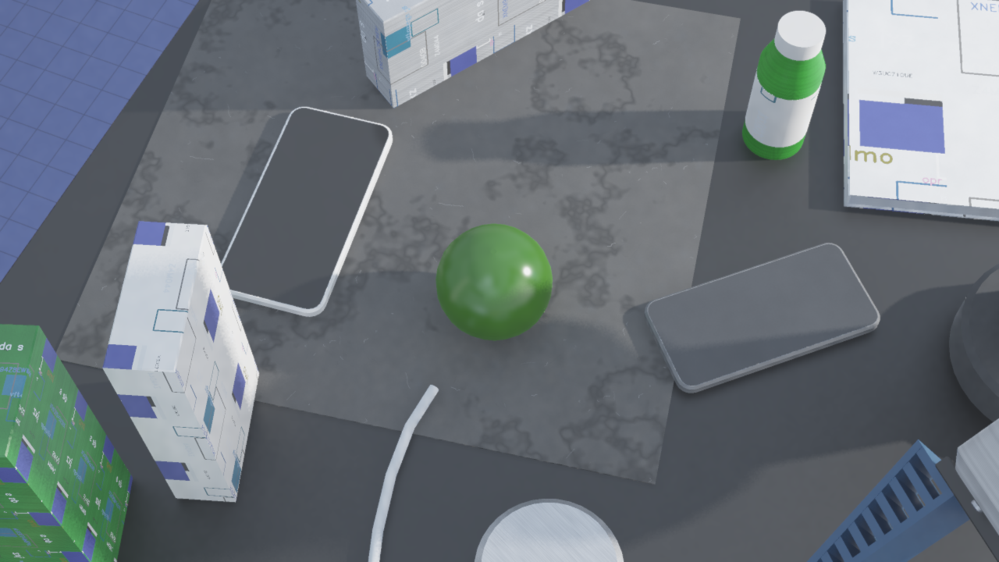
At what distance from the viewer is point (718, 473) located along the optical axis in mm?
840

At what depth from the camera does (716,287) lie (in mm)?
895

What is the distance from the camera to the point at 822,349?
34.73 inches

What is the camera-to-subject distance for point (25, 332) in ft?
2.199

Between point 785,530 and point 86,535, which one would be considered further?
point 785,530

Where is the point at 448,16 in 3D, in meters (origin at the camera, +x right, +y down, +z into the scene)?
(-0.035, -0.181, 0.939)

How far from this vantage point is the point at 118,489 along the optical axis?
81.1cm

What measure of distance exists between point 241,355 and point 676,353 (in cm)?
27.0

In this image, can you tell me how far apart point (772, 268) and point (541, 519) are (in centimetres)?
24.0

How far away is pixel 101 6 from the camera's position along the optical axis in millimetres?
2115

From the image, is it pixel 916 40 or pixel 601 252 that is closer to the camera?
pixel 601 252

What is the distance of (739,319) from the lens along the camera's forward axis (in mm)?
883

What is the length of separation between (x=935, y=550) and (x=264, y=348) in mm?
430

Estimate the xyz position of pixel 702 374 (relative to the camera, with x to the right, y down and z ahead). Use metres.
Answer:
(0.127, 0.058, 0.863)

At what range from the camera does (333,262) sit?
0.907 m

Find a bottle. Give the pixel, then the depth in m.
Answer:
(786, 87), 0.891 m

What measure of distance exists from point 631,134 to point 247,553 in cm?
39.0
